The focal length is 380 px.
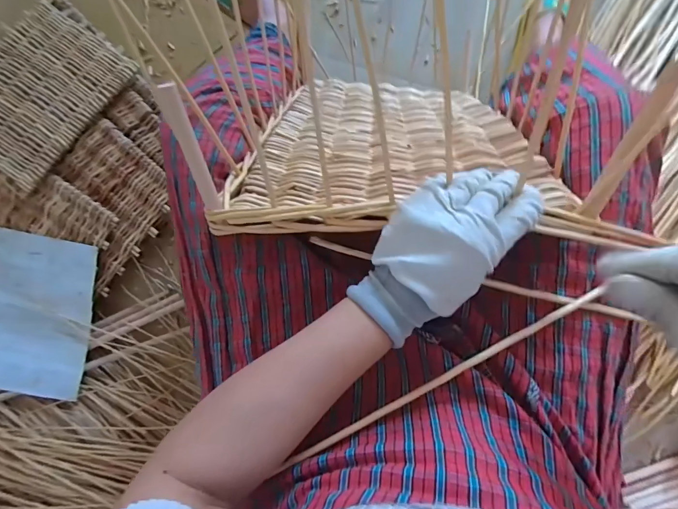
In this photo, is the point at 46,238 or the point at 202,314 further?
the point at 46,238

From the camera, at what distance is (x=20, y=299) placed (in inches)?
28.60

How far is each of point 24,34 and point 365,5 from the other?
0.672 meters

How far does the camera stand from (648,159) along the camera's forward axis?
346mm

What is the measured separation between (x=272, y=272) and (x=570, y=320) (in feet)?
0.966

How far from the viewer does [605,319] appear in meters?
0.359

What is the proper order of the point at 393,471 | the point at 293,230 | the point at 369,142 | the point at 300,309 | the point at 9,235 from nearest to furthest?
the point at 393,471 < the point at 293,230 < the point at 300,309 < the point at 369,142 < the point at 9,235

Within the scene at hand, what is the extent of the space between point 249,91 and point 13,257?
619 millimetres

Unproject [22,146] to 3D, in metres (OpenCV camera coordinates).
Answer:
(-0.599, -0.205, 0.700)

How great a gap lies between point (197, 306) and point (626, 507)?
88.0 centimetres

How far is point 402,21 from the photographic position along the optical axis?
751 millimetres

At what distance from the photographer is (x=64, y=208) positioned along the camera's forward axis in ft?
2.313

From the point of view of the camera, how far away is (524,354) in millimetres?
376

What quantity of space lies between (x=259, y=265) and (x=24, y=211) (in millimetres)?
633

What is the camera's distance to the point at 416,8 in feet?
2.440

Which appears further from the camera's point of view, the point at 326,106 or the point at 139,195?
the point at 139,195

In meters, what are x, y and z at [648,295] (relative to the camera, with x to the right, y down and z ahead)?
(0.193, 0.026, 0.237)

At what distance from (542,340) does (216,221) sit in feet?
1.091

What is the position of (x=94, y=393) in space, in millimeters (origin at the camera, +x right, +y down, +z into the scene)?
(-489, 277, 750)

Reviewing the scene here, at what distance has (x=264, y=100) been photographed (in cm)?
51.1

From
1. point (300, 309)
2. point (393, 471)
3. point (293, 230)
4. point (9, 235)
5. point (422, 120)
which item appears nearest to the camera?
point (393, 471)

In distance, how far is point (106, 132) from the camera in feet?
2.400

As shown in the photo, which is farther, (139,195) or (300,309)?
(139,195)
